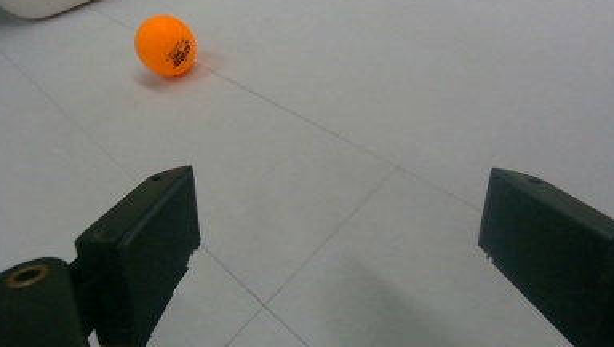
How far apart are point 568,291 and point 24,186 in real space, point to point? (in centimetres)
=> 24.2 cm
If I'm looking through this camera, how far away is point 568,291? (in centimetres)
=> 7.0 cm
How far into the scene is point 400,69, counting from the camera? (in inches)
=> 9.2 in
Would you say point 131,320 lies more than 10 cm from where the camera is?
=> No
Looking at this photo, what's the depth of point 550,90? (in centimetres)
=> 20.7 cm
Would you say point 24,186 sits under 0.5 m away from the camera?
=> Yes
